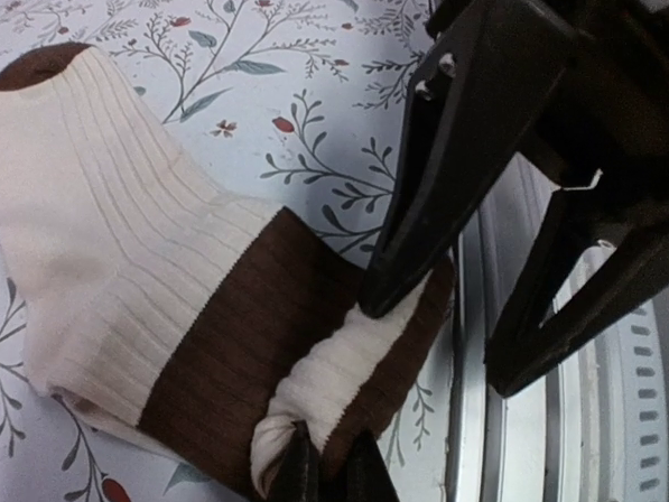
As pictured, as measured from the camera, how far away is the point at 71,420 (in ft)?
0.296

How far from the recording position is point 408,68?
197 mm

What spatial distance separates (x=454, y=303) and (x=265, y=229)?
74 mm

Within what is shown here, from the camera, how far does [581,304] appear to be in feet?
0.274

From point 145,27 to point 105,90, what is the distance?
68mm

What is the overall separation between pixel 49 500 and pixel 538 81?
0.552 feet

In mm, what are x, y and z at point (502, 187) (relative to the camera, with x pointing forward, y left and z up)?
(169, -80, 30)

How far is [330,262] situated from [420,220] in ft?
0.156

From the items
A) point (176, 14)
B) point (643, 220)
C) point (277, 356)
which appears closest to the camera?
point (643, 220)

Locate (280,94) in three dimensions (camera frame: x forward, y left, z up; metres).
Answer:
(0.167, 0.025, 0.073)

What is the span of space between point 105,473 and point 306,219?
110 mm

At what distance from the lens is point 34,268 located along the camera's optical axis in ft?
0.333

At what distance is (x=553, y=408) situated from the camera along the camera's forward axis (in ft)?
0.407

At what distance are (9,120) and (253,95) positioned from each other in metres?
0.120

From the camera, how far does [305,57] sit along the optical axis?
7.27 inches

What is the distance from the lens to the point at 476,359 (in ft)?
0.418

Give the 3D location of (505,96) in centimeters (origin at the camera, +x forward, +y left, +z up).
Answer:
(6.5, -3.3, 3.0)

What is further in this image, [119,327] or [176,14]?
[176,14]

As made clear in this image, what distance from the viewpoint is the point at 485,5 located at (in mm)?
60

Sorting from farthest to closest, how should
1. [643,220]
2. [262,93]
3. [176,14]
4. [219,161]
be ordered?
[176,14] > [262,93] > [219,161] > [643,220]

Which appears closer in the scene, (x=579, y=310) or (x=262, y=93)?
(x=579, y=310)

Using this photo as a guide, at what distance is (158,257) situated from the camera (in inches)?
4.29

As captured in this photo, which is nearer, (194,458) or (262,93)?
(194,458)
